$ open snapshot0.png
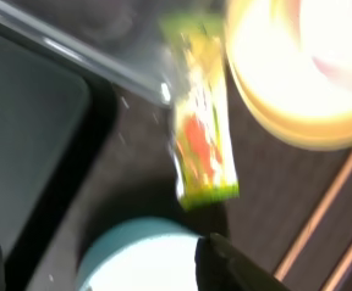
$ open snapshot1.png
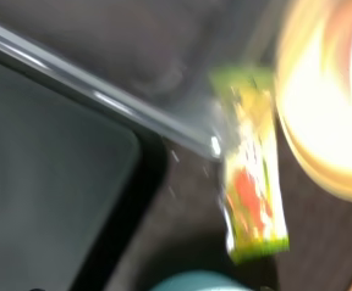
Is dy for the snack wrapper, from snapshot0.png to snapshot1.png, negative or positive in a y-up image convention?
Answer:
negative
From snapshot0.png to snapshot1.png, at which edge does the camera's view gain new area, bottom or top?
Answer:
top
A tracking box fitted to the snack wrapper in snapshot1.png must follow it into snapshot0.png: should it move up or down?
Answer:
up
